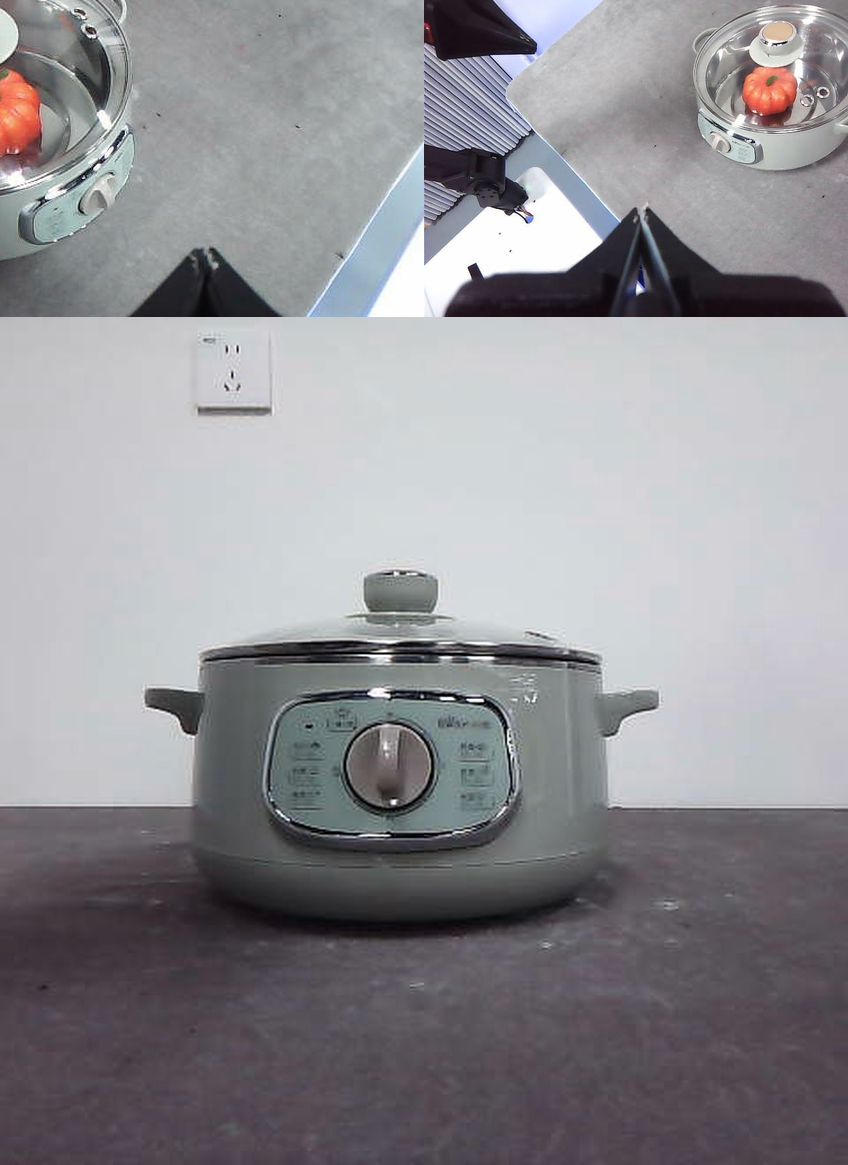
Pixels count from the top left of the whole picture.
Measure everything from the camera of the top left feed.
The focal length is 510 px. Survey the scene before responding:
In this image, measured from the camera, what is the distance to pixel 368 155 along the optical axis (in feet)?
1.983

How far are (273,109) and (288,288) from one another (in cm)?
22.0

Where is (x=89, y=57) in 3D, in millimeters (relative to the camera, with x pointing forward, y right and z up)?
(484, -116, 96)

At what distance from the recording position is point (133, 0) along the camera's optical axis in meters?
0.665

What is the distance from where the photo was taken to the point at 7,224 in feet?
1.266

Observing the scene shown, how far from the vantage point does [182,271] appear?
0.114 metres

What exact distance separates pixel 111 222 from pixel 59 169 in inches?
5.52

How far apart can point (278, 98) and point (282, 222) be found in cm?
16.9

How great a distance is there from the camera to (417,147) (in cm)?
62.6

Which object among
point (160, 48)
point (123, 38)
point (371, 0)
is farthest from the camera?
point (371, 0)

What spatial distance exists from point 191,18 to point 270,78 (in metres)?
0.133

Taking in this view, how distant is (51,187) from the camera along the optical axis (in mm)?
375

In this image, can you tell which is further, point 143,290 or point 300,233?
point 300,233

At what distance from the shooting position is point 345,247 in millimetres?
532

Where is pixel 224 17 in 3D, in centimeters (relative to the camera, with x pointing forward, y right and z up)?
(68.1, 1.6, 18.8)

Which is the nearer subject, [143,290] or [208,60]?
[143,290]

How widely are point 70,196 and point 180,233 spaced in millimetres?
147

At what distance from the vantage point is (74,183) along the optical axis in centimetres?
38.9

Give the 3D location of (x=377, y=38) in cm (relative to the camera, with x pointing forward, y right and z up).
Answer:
(71.6, 22.9, 16.6)

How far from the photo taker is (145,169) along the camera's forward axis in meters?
0.539

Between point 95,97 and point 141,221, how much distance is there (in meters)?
0.132

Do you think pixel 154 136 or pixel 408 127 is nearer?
pixel 154 136

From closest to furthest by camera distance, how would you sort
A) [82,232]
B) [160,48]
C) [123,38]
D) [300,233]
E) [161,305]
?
[161,305], [123,38], [82,232], [300,233], [160,48]
